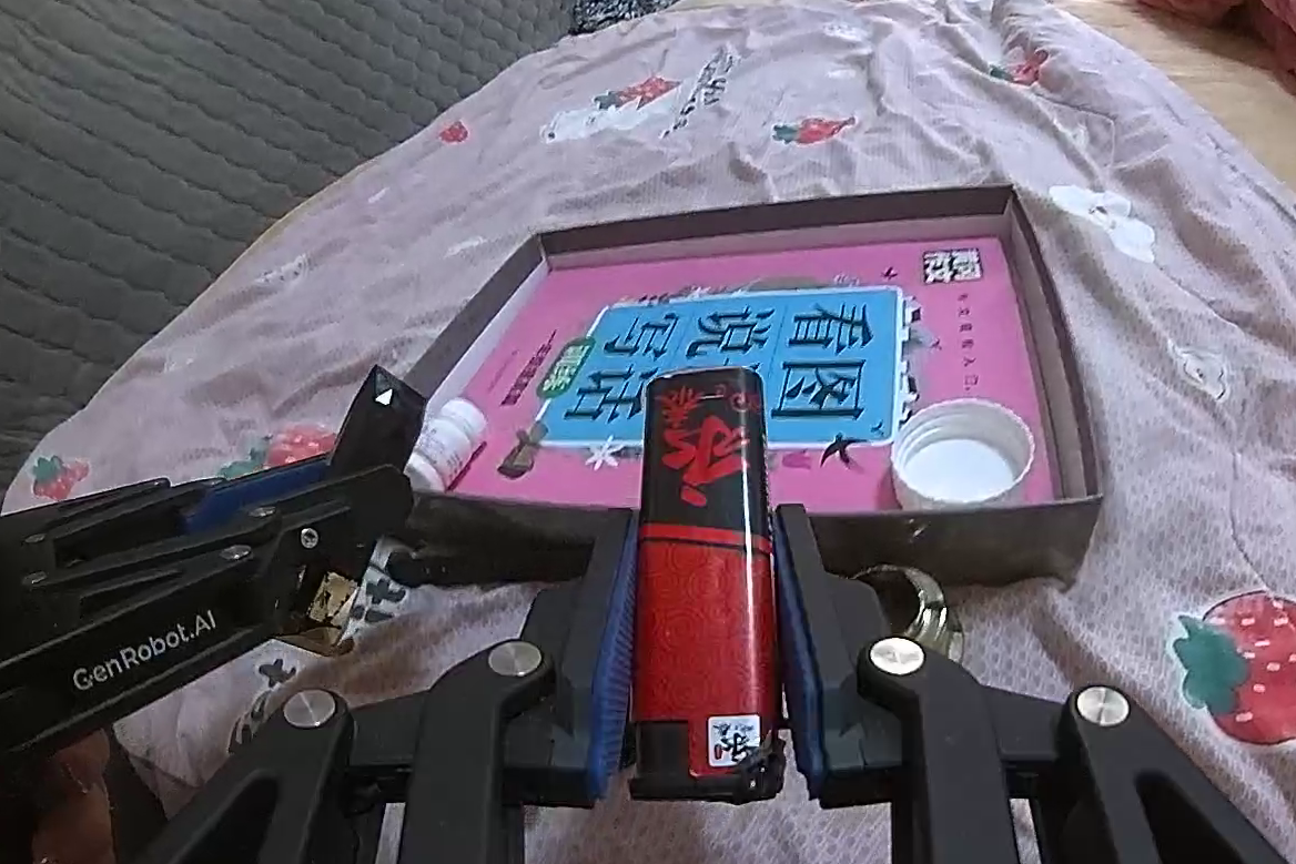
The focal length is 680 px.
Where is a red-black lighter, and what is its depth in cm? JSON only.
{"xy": [705, 710], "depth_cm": 8.9}
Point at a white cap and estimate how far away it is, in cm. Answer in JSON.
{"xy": [958, 455], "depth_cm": 22.7}
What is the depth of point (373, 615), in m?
0.24
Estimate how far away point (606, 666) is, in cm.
8.0
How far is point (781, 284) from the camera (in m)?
0.37
